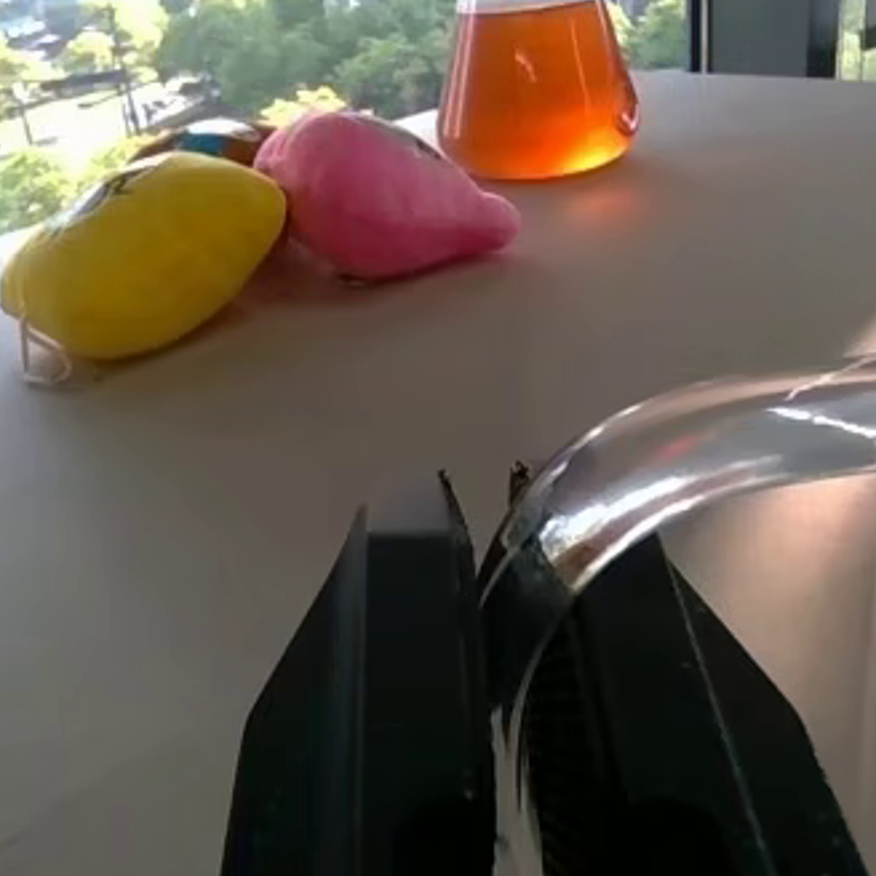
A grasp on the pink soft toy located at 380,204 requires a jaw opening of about 2.1 in.
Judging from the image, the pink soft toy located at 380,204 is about 3.1 in long.
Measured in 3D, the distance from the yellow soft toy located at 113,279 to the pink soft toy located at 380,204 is 3.7 in.
